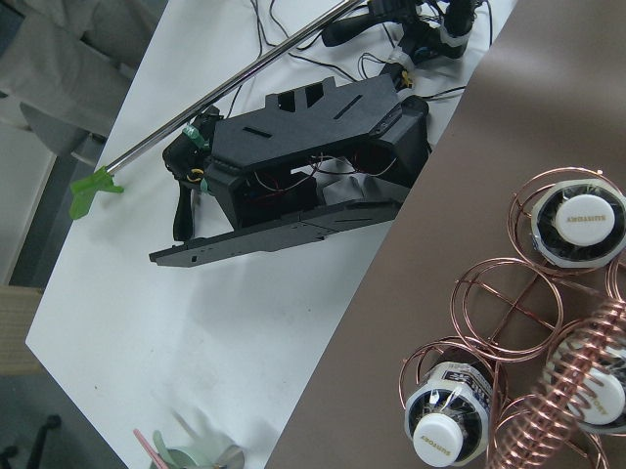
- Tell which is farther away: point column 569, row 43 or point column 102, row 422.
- point column 102, row 422
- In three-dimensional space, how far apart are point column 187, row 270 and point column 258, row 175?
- approximately 12.3 inches
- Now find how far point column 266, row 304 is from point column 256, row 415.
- approximately 7.1 inches
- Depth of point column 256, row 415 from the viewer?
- approximately 28.8 inches
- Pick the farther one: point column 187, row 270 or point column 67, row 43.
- point column 67, row 43
